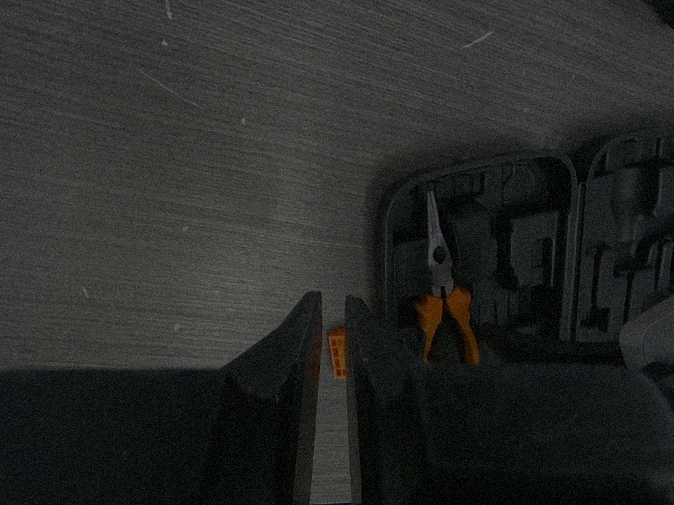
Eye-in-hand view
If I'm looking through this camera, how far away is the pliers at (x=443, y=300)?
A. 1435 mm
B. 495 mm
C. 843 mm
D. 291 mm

D. 291 mm

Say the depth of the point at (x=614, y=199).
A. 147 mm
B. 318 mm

B. 318 mm

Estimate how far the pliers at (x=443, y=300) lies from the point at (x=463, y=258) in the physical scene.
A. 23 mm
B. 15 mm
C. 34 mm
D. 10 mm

C. 34 mm

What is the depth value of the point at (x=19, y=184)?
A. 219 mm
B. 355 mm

A. 219 mm

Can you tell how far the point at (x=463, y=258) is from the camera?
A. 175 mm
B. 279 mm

B. 279 mm

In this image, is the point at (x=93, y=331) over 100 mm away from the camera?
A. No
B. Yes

B. Yes

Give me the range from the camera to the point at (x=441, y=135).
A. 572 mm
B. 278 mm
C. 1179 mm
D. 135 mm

B. 278 mm

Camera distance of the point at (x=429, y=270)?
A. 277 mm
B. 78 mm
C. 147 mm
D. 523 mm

A. 277 mm

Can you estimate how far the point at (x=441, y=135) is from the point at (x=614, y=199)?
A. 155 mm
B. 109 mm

A. 155 mm

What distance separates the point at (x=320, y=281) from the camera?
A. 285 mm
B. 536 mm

A. 285 mm

